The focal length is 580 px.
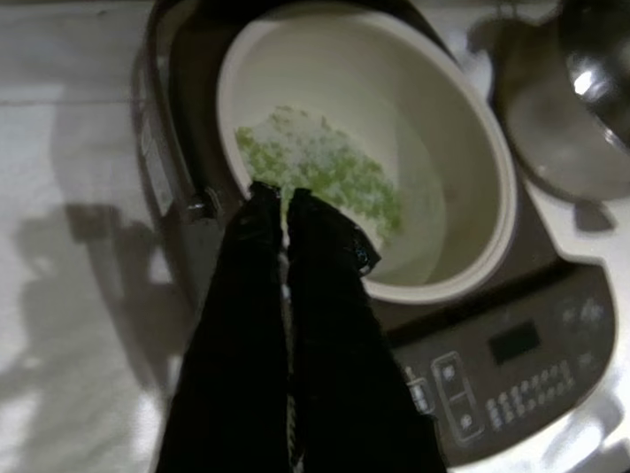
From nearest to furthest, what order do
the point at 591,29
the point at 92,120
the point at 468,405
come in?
the point at 468,405, the point at 92,120, the point at 591,29

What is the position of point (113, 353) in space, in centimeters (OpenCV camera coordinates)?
(-16.3, 9.4, 44.6)

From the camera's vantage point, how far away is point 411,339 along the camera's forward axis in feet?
1.16

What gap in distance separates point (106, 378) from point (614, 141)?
1.822ft

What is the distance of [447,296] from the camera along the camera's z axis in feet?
1.24

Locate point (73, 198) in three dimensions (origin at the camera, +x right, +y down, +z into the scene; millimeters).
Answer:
(-206, -33, 471)

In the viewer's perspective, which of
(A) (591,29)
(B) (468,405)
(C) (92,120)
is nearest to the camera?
(B) (468,405)

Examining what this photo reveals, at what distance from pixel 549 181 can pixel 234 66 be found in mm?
474

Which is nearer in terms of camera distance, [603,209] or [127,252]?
[127,252]

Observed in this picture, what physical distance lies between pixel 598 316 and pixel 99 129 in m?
0.42

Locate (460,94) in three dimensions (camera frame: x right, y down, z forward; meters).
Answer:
(0.107, -0.108, 0.470)

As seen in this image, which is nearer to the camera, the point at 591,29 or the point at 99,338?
the point at 99,338

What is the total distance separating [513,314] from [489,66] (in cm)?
47.5

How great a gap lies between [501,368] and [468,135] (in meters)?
0.19

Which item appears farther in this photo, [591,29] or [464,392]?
[591,29]

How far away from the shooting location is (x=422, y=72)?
1.589 feet

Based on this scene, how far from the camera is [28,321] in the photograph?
0.42 metres

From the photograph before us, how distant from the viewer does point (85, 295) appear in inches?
17.73

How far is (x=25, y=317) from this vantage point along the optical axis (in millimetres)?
422

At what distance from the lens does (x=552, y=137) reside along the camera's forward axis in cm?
69.2

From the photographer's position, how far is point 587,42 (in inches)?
31.24

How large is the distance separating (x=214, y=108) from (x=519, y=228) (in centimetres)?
23.0

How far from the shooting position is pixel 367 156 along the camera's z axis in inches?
20.24
